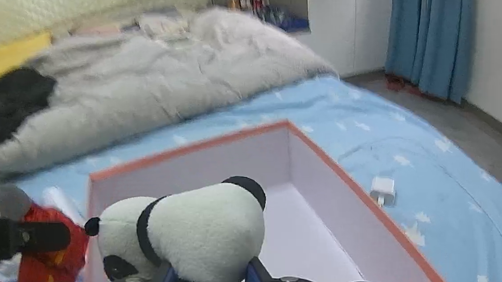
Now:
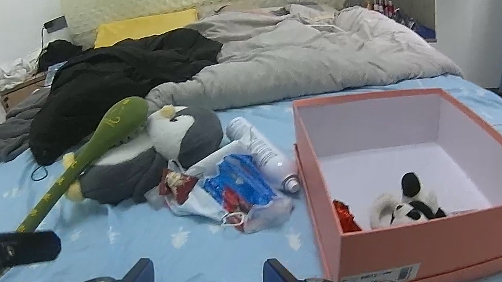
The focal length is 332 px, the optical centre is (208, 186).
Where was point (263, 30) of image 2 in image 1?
[104, 55]
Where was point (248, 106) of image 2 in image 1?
[75, 159]
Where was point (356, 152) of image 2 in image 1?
hidden
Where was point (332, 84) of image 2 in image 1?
[165, 118]
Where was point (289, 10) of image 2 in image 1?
[138, 23]
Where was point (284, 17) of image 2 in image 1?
[130, 34]
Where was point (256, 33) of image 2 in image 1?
[97, 59]
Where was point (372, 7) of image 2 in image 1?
[238, 4]
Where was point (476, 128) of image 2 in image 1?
[334, 177]
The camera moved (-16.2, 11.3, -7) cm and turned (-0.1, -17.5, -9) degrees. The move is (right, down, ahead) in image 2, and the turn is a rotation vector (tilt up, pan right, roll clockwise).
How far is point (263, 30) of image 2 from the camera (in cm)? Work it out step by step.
Same point in image 1: (104, 55)
Lens distortion: too large to triangulate
Depth by eye ≈ 114.4 cm
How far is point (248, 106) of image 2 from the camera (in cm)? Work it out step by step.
Same point in image 1: (75, 159)
Lens distortion: too large to triangulate
Depth by eye ≈ 81.2 cm
